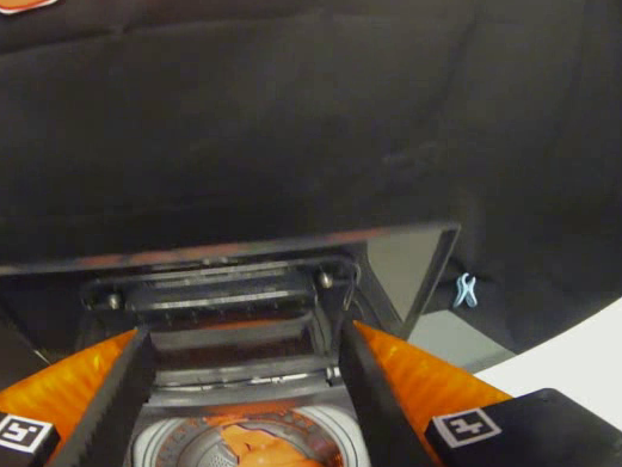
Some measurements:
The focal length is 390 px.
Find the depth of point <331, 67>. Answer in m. 0.576 m
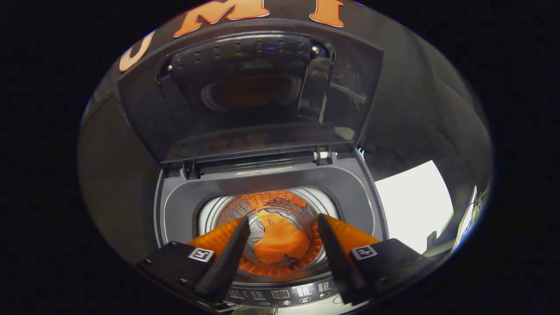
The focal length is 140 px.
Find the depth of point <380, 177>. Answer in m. 0.981 m
